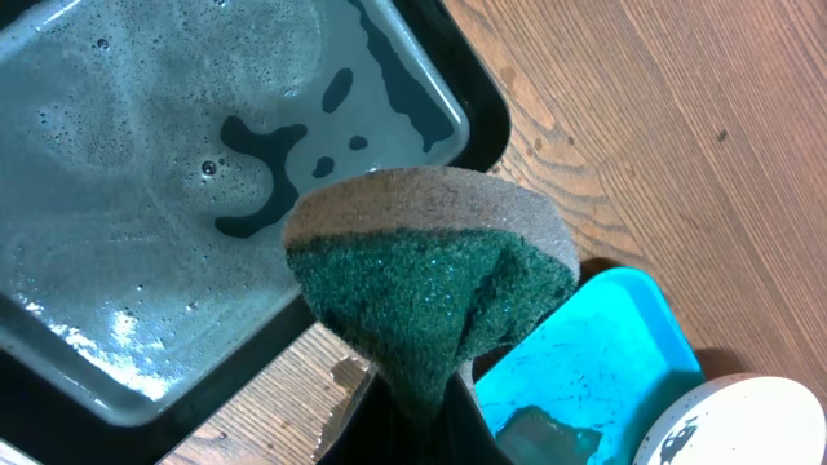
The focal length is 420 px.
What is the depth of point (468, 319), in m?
0.076
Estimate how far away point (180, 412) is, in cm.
21.4
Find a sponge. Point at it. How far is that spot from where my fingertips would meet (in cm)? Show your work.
Where the fingertips would meet: pixel (410, 382), depth ≈ 9.5 cm
Sponge: pixel (432, 256), depth ≈ 7.0 cm
Forward = object depth − fingertip depth = 7.0 − 9.5 = -2.5 cm
Right of the fingertips ≈ 0.4 cm
Down from the fingertips ≈ -3.0 cm
Total distance = √(forward² + right² + down²) = √((-2.5)² + 0.4² + (-3.0)²) = 3.9 cm
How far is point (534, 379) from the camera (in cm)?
30.5
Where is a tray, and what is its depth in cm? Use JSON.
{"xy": [197, 109], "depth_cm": 20.5}
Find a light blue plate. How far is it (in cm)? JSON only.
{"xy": [601, 368], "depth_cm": 32.4}
